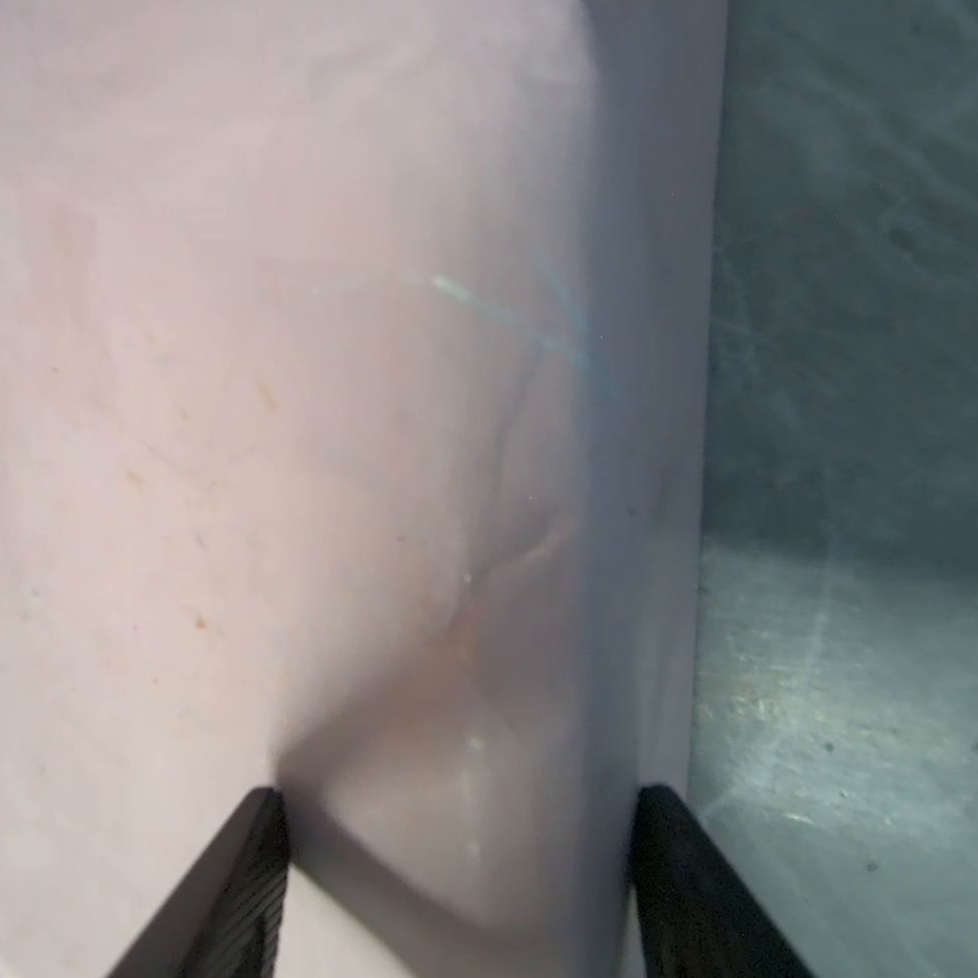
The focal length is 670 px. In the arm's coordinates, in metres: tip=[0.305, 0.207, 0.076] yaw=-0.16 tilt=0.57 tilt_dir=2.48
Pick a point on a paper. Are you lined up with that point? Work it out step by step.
Paper: at (272, 136)
Where the gripper would land: (454, 819)
Offset right in the image ≈ -0.008 m
Offset up in the image ≈ 0.082 m
Image right, in the arm's axes = (cos(yaw), sin(yaw)) = (cos(-0.16), sin(-0.16)) = (0.987, -0.159)
Image up, in the arm's axes = (-sin(yaw), cos(yaw)) = (0.159, 0.987)
Move = offset right * image right + offset up * image up = -0.008 * (0.987, -0.159) + 0.082 * (0.159, 0.987) = (0.005, 0.082) m
New position = tip + move = (0.305, 0.207) + (0.005, 0.082) = (0.310, 0.289) m
Distance to move = sqrt(0.005^2 + 0.082^2) = 0.082 m
Lined up (within 0.02 m)? 0.082 >= 0.02, so no
